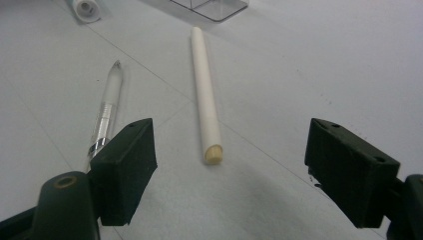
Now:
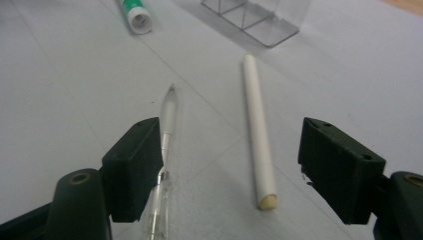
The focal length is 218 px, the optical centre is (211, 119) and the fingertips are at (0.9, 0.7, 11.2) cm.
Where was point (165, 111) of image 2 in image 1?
[108, 84]
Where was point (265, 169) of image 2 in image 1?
[210, 124]
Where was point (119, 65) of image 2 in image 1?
[65, 51]
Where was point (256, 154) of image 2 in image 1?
[202, 112]
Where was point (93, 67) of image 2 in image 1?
[37, 56]
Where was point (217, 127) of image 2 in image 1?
[164, 95]
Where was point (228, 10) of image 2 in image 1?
out of view
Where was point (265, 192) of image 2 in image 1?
[209, 144]
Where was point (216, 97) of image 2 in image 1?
[164, 69]
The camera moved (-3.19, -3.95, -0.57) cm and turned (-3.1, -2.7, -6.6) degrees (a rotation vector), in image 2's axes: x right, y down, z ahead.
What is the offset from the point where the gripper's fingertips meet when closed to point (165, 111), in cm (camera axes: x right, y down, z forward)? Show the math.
In image 1: (108, 84)
Lens distortion: small
Corrected for the turn = (108, 84) rotated by (3.1, 2.7, 6.6) degrees = (124, 62)
Disparity in y = 62 - 111 = -49 px
Pixels from centre = 62 - 119 = -57 px
Depth = (focal length · move down - pixels from centre · move ahead) / disparity = (218 · (-3.95) - (-57) · (-0.57)) / (-49) = (-861.1 - 32.49) / (-49) = -893.59 / (-49) = 18.2 cm
Right of the camera = (x - centre x) · depth / focal length = (165 - 211) · 18.2 / 218 = -3.8 cm
Down from the camera = (y - centre y) · depth / focal length = (111 - 119) · 18.2 / 218 = -0.7 cm
Offset = (right, down, depth) - fingertips = (-3.8, -0.7, 18.2) - (0.9, 0.7, 11.2) = (-4.7, -1.4, 7.0) cm
Is that point where the fingertips would close? no
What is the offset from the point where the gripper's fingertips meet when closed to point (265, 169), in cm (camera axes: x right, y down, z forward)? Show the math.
In image 1: (210, 124)
Lens distortion: small
Corrected for the turn = (210, 124) rotated by (3.1, 2.7, 6.6) degrees = (220, 113)
Disparity in y = 113 - 169 = -56 px
Pixels from centre = 113 - 119 = -6 px
Depth = (focal length · move down - pixels from centre · move ahead) / disparity = (218 · (-3.95) - (-6) · (-0.57)) / (-56) = (-861.1 - 3.42) / (-56) = -864.52 / (-56) = 15.4 cm
Right of the camera = (x - centre x) · depth / focal length = (265 - 211) · 15.4 / 218 = 3.8 cm
Down from the camera = (y - centre y) · depth / focal length = (169 - 119) · 15.4 / 218 = 3.5 cm
Offset = (right, down, depth) - fingertips = (3.8, 3.5, 15.4) - (0.9, 0.7, 11.2) = (2.9, 2.8, 4.2) cm
Is that point where the fingertips would close? no
